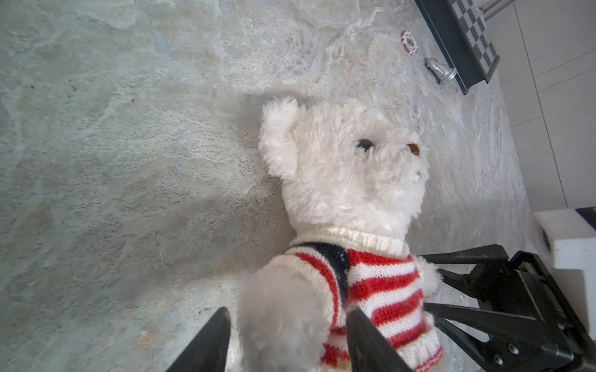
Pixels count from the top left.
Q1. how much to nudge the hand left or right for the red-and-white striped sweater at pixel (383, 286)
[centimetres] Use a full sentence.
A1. Lining my fingers up with the red-and-white striped sweater at pixel (383, 286) takes a sideways move of 6.3 cm right.

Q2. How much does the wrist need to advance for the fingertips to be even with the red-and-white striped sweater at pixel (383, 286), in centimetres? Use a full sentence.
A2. Projected onto the approach axis, the distance from the fingertips to the red-and-white striped sweater at pixel (383, 286) comes to 3.3 cm.

